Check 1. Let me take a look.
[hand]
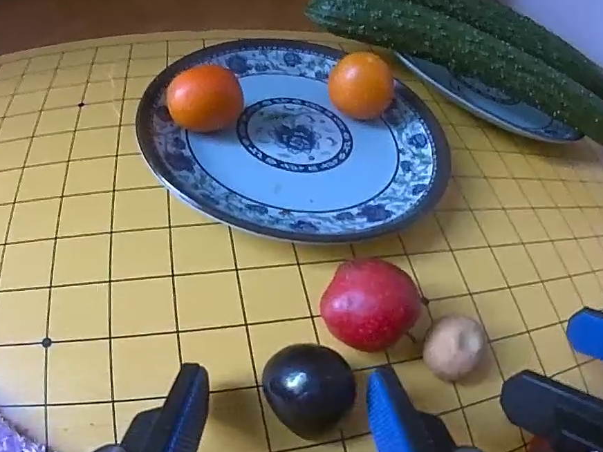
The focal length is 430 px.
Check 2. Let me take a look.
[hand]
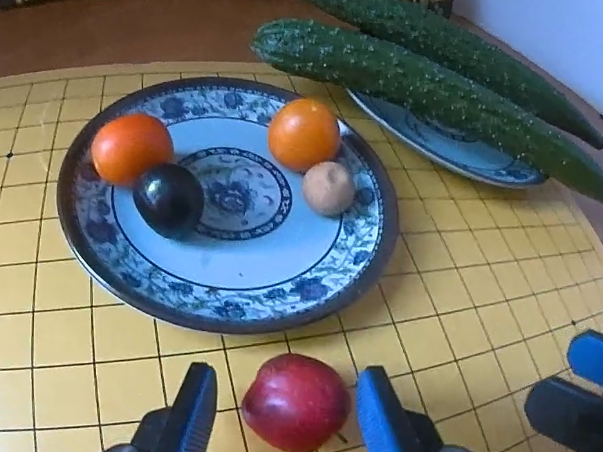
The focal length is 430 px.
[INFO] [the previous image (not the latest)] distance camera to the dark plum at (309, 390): 4 in.
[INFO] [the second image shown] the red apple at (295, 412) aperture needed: 1 in.
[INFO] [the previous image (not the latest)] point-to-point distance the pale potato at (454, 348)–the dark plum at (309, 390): 2 in.
